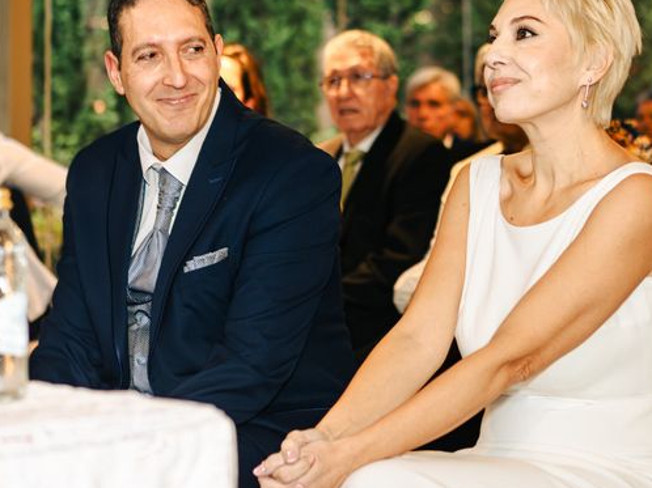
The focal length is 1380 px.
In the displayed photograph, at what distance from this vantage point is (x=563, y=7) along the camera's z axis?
2876mm

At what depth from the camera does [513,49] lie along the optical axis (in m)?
2.88

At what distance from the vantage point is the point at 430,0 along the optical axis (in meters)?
11.0

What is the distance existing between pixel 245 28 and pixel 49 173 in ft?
15.5

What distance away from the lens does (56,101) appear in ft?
31.2

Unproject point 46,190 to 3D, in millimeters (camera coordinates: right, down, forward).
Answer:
(-1181, -227, 5872)

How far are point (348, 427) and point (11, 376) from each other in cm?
89

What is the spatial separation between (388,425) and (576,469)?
39 centimetres

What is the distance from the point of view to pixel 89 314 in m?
3.07

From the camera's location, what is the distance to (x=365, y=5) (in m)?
10.8

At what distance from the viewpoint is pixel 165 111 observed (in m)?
3.04

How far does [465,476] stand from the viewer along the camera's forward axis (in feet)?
8.38

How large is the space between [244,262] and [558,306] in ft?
2.21

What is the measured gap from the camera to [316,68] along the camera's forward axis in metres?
10.6

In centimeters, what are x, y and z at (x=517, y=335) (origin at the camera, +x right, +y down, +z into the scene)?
(37, 18, 270)

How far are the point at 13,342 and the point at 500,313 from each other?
1.26 meters

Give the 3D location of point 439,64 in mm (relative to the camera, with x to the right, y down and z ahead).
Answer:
(912, -1445, 11120)

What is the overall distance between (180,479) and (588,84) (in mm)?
1438
